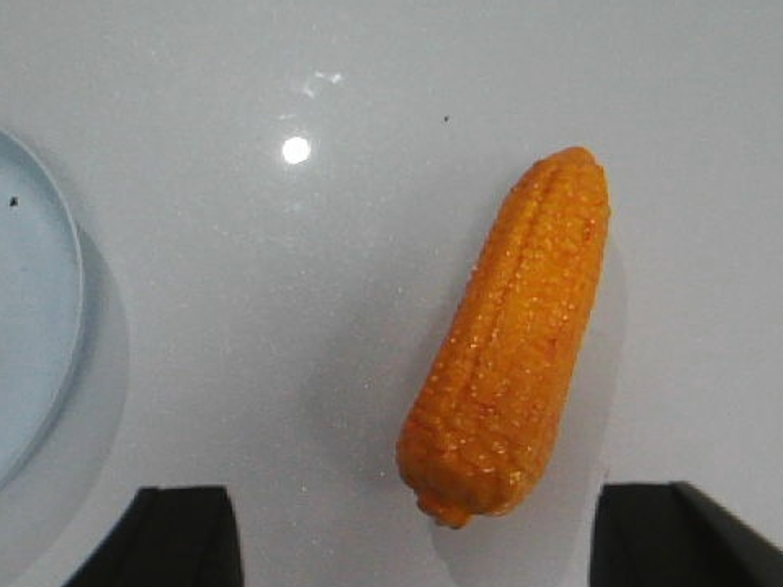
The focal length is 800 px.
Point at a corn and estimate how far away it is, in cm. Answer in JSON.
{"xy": [478, 435], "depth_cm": 23.9}
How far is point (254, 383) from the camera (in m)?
0.297
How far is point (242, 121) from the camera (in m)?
0.330
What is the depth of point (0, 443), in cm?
29.7
